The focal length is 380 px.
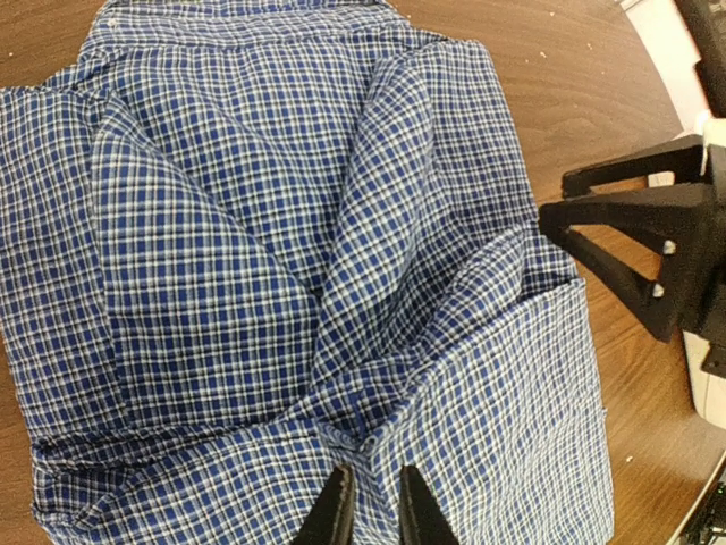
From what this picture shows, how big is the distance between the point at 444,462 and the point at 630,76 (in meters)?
0.482

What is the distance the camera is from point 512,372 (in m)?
0.151

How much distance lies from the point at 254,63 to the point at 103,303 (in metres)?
0.131

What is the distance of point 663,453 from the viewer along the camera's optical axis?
276mm

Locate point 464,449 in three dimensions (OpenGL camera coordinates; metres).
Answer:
(0.035, -0.063, -0.133)

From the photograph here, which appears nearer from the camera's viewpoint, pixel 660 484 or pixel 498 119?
pixel 498 119

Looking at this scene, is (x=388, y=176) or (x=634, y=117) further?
(x=634, y=117)

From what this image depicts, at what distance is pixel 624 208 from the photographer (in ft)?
0.405

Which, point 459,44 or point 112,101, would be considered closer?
point 112,101

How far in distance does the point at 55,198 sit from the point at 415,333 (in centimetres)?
17.2

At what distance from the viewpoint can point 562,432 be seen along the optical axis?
0.577 ft

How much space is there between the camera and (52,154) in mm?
110

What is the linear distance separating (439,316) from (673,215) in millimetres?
101

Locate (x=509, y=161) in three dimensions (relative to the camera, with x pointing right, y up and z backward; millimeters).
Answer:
(79, 70, -202)

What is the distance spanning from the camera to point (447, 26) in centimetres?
23.2

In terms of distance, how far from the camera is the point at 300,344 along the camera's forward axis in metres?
0.153

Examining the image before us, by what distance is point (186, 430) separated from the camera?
134mm
